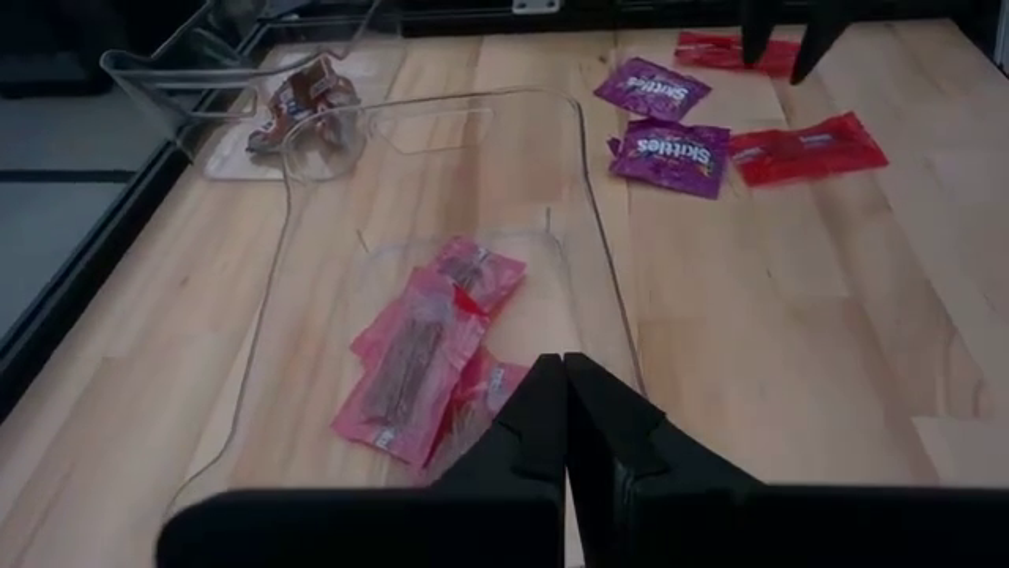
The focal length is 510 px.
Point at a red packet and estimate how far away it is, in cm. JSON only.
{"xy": [390, 415], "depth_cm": 29.1}
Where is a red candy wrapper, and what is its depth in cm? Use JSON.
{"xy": [831, 149], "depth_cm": 40.0}
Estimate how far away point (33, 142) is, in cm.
198.7
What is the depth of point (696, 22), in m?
0.53
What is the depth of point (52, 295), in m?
0.35
